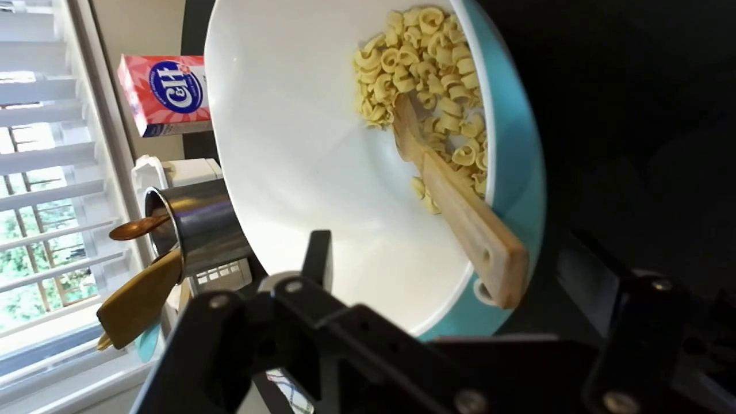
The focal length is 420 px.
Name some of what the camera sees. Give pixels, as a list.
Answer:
- tan wooden spoon (459,215)

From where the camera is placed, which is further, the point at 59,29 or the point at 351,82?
the point at 59,29

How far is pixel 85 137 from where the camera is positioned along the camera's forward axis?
0.912m

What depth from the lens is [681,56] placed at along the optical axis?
0.256 metres

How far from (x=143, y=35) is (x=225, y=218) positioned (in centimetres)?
61.5

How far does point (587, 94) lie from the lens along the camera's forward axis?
0.297 metres

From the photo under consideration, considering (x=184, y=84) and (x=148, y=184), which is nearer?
(x=184, y=84)

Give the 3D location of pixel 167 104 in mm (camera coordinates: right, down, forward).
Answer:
(-262, -133, 543)

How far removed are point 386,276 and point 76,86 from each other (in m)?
0.875

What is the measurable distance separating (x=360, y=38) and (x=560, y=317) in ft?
0.988

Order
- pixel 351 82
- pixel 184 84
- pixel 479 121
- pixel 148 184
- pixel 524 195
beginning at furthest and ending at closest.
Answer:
1. pixel 148 184
2. pixel 184 84
3. pixel 351 82
4. pixel 479 121
5. pixel 524 195

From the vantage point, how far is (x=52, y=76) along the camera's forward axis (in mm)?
872

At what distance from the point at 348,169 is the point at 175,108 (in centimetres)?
26.7

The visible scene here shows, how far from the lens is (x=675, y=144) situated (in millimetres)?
267

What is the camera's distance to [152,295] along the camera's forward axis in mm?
526

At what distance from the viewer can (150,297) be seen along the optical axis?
52.5 centimetres

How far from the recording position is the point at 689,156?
264 mm

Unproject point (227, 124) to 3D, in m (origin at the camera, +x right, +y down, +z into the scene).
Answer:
(-0.137, -0.080, 0.404)
